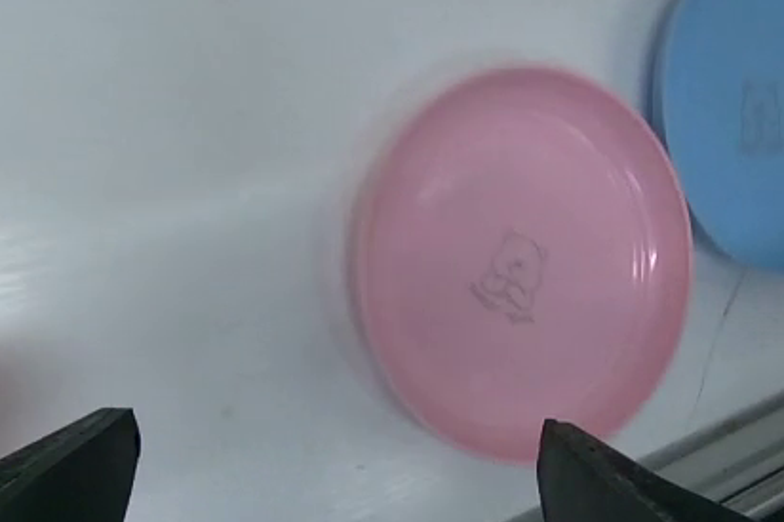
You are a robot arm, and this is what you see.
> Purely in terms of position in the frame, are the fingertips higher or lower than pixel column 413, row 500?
higher
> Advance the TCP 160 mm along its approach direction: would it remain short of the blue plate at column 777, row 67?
yes
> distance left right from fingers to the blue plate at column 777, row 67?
10.2 in to the right
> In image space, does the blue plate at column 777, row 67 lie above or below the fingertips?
above
